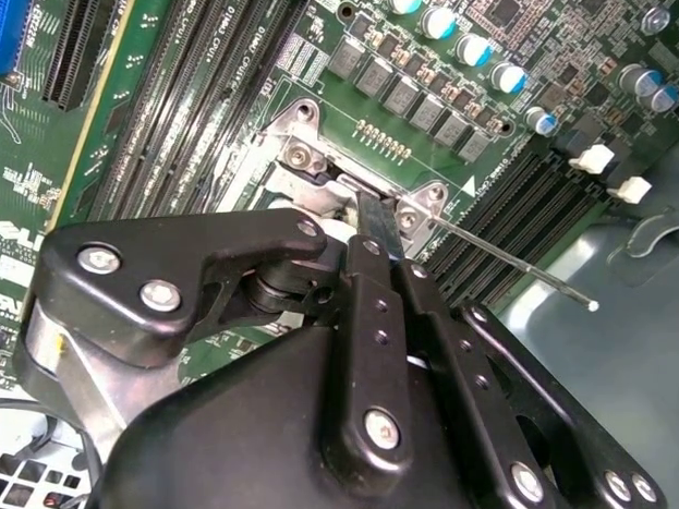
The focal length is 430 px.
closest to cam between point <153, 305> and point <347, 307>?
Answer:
point <153, 305>
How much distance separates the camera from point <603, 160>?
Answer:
13.8 cm
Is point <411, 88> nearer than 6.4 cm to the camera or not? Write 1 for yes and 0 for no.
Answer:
0
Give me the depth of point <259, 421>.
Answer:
6.2 cm
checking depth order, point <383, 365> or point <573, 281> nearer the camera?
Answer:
point <383, 365>
